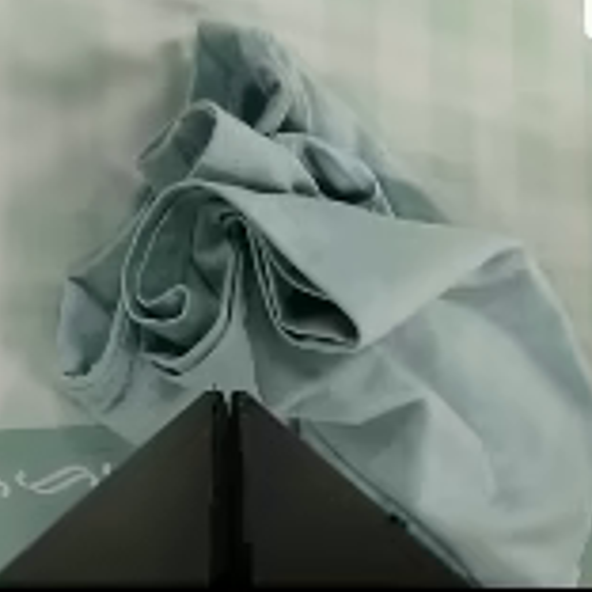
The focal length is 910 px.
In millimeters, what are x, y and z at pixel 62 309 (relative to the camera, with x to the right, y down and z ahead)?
(-82, 5, 318)

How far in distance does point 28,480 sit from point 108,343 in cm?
5.4

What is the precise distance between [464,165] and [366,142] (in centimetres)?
8.6

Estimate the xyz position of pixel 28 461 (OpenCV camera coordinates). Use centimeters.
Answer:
(-9.2, 5.7, 30.8)

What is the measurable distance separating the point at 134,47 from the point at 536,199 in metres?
0.277

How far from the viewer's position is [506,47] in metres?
0.522

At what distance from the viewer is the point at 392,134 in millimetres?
450

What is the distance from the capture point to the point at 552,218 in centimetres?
54.3

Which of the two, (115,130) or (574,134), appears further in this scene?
(574,134)

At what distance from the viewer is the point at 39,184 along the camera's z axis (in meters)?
0.317

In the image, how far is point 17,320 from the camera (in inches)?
12.14

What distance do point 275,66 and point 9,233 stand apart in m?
0.129

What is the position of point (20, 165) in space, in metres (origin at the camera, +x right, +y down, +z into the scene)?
(-0.096, -0.046, 0.312)

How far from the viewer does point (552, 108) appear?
550 millimetres

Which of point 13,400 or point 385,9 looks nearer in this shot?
point 13,400

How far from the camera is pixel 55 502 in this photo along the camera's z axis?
1.032 feet

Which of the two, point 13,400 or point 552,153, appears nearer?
point 13,400

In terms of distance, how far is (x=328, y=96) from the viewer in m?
0.413

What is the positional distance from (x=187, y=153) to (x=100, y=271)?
0.055m

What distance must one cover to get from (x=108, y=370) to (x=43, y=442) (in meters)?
0.033

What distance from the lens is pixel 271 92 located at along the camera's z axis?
0.369 metres
